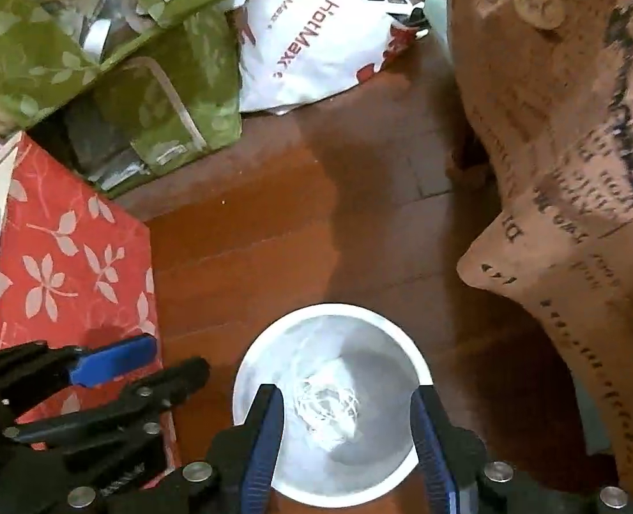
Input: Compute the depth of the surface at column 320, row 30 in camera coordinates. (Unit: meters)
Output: 0.590 m
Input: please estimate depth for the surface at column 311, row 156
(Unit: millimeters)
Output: 661 mm
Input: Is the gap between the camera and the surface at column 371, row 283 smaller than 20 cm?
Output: No
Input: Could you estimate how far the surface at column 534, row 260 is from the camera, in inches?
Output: 6.7 in
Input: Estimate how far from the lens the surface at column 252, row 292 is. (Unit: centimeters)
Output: 59.1 cm
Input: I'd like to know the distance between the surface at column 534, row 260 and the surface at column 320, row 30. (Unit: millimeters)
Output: 578 mm
